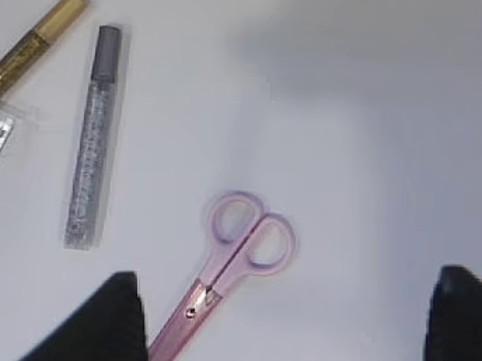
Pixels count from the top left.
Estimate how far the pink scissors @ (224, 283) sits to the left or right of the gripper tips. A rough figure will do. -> 3 cm left, more or less.
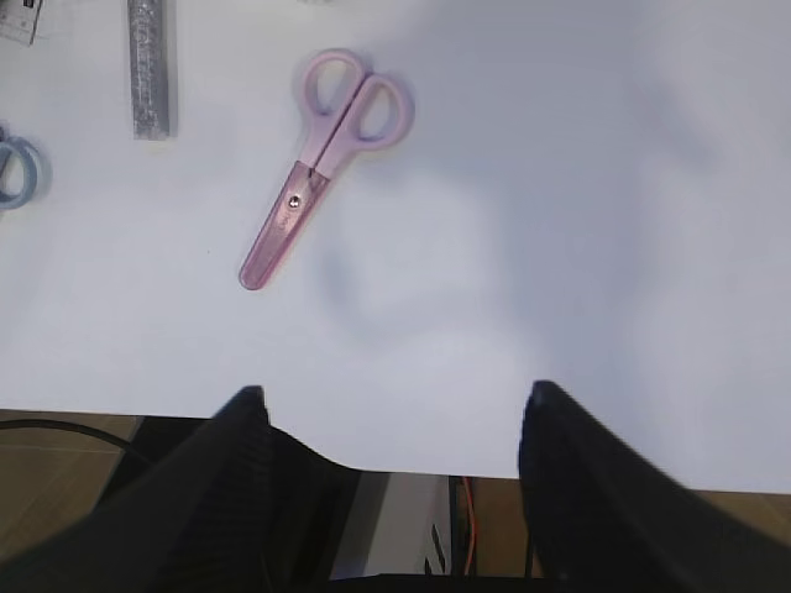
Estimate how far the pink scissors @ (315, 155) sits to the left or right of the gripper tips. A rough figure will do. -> 3 cm left, more or less.
